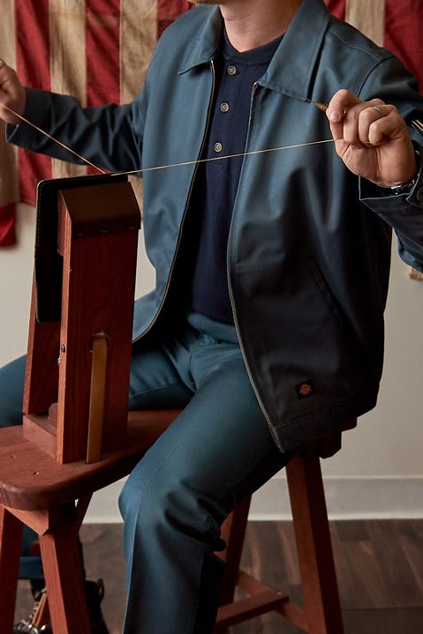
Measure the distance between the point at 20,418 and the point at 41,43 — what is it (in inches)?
39.5

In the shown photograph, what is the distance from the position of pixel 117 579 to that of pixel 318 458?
0.83 m

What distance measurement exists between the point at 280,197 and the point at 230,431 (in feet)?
1.32

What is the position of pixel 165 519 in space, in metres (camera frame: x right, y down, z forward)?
(-0.07, 0.31, 1.88)

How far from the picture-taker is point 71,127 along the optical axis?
2.37 meters

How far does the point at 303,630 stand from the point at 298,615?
1.02 ft

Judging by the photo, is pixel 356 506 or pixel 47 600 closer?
pixel 47 600

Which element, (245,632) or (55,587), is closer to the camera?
(55,587)

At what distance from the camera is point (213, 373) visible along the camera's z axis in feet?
6.97

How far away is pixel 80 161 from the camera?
2.57 metres

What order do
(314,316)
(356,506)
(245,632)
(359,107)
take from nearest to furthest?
(359,107) → (314,316) → (245,632) → (356,506)

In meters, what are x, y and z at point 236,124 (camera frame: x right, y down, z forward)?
(0.04, -0.34, 2.15)

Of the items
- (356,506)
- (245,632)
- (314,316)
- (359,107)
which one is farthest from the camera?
(356,506)

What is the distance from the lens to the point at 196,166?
2.17 m

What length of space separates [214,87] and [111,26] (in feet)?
2.34

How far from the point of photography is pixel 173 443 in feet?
6.44

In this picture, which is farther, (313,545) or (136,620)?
(313,545)

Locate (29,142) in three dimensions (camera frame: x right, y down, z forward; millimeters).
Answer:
(-350, -336, 2323)

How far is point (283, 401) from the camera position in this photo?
2015 millimetres

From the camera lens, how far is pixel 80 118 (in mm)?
2374

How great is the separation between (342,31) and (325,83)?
0.39ft

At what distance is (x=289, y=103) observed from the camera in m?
2.06

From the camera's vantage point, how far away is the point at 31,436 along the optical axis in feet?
6.78
